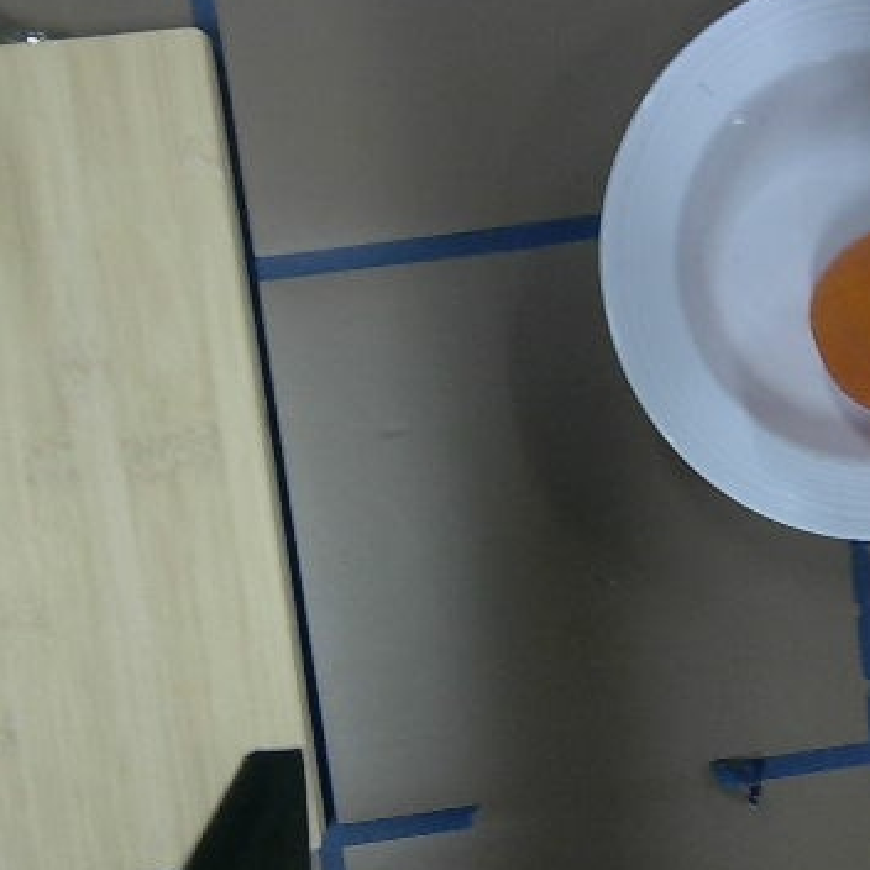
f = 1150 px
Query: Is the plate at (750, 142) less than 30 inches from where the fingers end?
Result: Yes
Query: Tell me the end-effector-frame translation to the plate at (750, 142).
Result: Right 2.5 inches, then up 4.5 inches, then forward 12.5 inches
